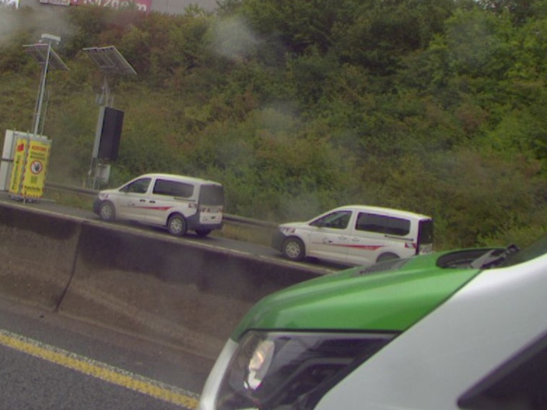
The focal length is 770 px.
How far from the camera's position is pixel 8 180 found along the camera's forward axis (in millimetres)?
27923

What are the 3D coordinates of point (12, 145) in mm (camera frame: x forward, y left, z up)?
(27885, 9846, 2111)

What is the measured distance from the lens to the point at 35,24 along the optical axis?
48.0 m

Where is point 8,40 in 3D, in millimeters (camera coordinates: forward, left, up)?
(47947, 17309, 10332)

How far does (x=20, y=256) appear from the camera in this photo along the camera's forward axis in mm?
7066

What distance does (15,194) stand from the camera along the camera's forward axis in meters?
27.3

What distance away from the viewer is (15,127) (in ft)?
112

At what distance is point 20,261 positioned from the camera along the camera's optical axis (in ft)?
23.1

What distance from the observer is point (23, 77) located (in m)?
46.0

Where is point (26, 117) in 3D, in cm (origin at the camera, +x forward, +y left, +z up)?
(3481, 1161, 396)

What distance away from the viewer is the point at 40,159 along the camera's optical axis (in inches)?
1081

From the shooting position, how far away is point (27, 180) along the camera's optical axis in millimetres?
27195
